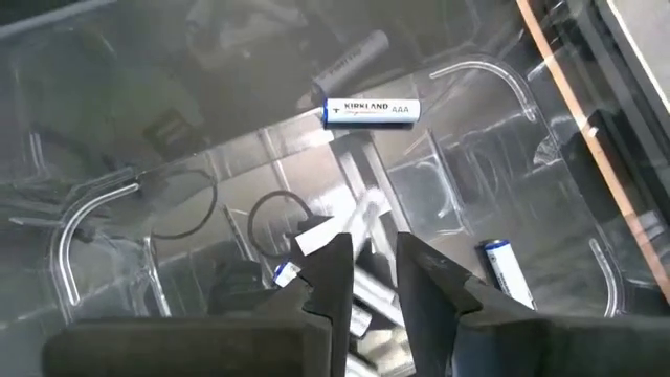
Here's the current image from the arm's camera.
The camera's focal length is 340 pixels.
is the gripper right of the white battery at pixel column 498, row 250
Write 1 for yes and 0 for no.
0

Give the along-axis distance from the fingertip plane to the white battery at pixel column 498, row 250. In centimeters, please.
3 centimeters

